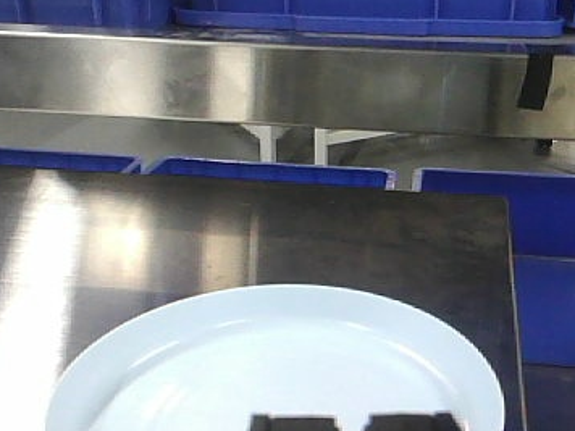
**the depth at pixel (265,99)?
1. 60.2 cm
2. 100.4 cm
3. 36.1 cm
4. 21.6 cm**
1

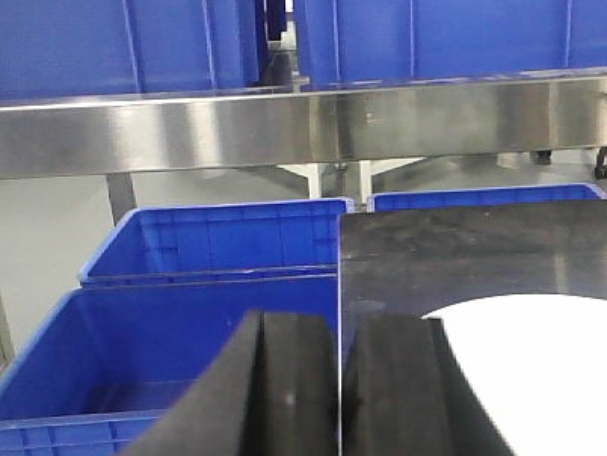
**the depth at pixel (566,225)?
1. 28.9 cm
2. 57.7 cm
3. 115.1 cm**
2

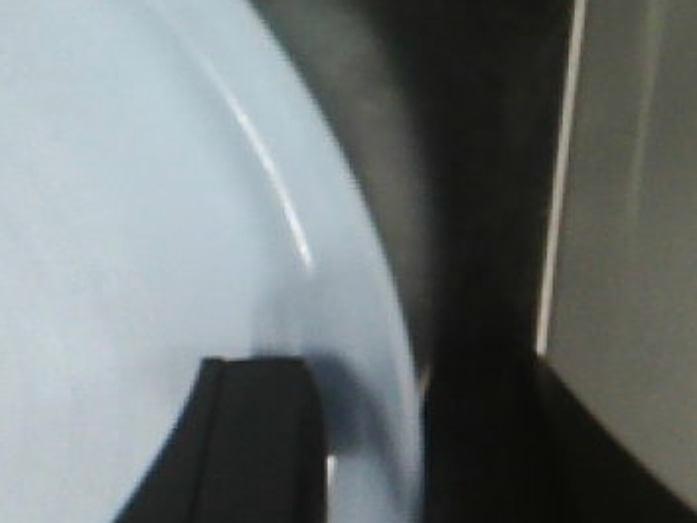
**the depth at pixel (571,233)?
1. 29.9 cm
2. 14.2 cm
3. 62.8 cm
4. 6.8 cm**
2

